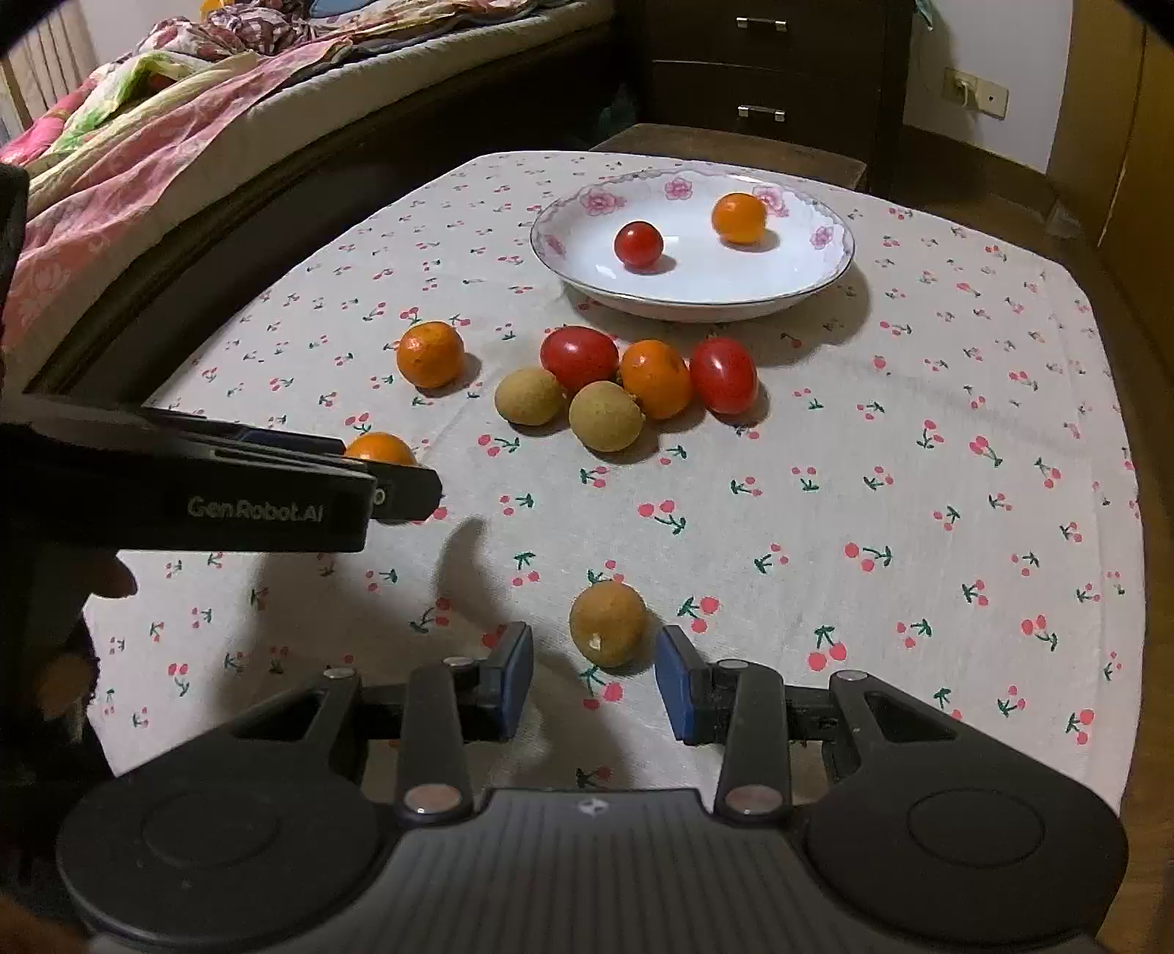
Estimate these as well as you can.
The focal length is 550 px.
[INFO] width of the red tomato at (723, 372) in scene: 2.9cm
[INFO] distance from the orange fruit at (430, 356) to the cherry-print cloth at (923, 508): 23.6cm
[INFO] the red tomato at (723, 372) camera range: 22.2cm
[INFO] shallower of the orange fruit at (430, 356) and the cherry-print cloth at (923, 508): the cherry-print cloth
